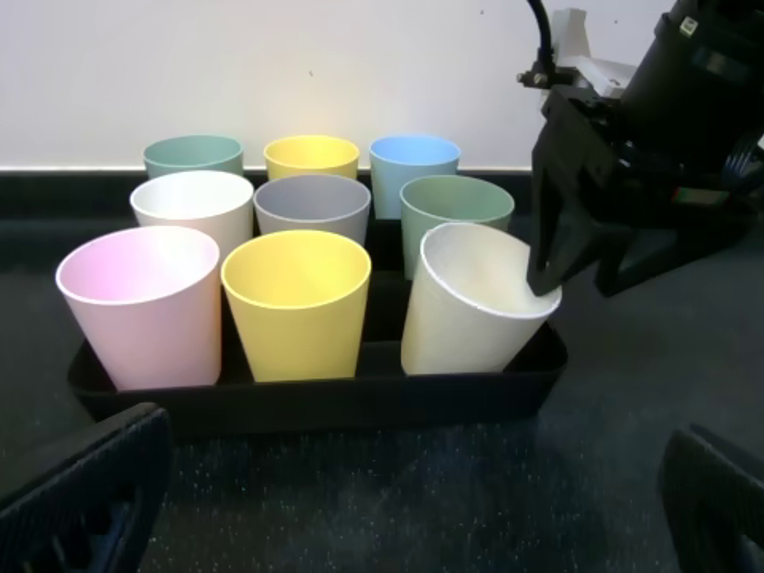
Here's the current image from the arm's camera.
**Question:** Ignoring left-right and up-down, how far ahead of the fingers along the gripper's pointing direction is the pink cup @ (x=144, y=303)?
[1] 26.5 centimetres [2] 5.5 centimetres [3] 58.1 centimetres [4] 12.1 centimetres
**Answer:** 4

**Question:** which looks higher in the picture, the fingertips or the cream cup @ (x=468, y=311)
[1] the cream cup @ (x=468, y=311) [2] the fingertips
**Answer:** 1

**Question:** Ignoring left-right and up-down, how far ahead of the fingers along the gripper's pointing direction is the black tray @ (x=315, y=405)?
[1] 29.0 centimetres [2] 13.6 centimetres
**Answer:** 2

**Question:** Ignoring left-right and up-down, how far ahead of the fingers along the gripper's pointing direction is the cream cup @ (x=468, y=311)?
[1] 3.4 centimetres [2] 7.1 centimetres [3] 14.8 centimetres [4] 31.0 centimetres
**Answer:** 3

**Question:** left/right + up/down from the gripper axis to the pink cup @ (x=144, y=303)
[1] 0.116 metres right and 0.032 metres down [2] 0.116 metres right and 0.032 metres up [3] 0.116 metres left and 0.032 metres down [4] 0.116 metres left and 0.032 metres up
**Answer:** 3

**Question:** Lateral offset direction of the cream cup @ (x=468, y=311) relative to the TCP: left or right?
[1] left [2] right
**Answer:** 2

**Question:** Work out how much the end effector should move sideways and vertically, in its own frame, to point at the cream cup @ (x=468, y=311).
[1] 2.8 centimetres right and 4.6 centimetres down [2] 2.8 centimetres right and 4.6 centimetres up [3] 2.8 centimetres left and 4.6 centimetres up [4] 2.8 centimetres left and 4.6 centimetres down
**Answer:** 1

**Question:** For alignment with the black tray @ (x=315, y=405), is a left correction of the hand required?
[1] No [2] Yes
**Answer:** 2

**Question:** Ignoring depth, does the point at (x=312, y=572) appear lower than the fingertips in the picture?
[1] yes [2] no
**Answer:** 1

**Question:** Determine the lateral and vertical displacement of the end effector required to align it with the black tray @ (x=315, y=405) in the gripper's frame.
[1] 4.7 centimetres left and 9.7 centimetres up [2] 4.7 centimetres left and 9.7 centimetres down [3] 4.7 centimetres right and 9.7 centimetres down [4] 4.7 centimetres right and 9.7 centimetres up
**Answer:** 2

